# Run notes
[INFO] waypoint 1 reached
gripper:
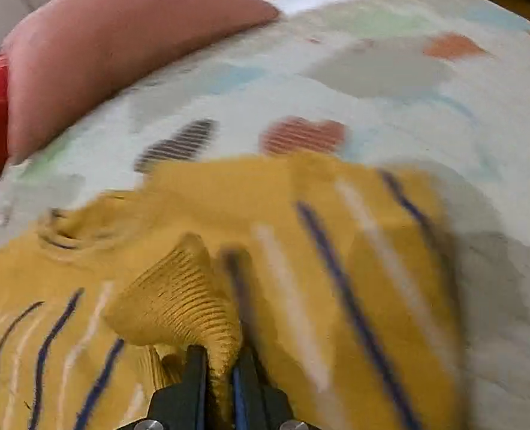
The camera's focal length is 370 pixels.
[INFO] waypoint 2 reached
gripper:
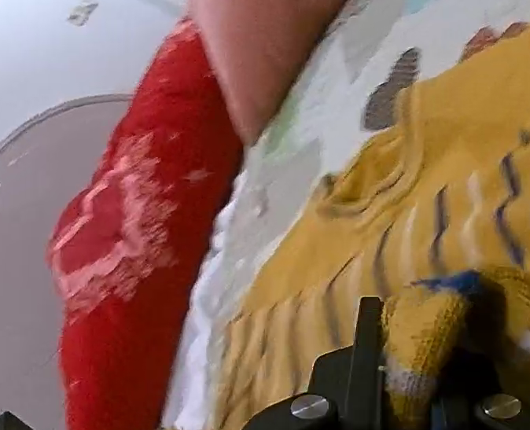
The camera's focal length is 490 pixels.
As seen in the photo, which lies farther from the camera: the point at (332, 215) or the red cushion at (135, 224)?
The red cushion at (135, 224).
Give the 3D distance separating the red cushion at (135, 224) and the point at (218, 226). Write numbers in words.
Thirteen centimetres.
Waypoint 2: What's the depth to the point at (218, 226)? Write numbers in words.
Sixty-nine centimetres.
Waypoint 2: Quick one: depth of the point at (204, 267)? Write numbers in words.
Sixty-eight centimetres.
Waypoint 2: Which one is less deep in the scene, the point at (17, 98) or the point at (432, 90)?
The point at (432, 90).
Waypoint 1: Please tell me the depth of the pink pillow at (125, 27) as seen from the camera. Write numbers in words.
Forty-one centimetres.
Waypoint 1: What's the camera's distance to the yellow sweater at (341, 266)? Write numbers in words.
Fourteen centimetres.
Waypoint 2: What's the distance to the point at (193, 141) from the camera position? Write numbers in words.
Seventy-three centimetres.
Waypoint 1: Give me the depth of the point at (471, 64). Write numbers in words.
Twenty-five centimetres.
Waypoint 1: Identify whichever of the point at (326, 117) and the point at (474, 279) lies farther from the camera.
The point at (326, 117).
